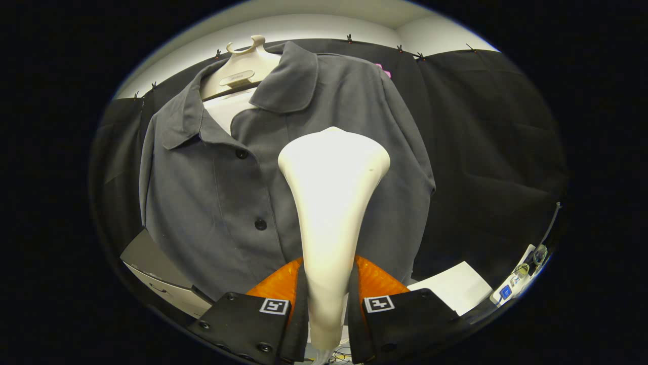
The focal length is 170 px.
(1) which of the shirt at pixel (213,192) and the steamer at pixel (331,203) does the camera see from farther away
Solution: The shirt
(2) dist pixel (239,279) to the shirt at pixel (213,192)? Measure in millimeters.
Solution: Approx. 171 millimeters
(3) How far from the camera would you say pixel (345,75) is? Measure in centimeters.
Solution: Approx. 17.4 centimeters
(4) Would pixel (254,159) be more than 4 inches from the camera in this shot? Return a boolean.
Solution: True
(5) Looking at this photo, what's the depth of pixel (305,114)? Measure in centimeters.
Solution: Approx. 17.7 centimeters
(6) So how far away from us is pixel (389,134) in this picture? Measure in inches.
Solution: Approx. 7.4 inches
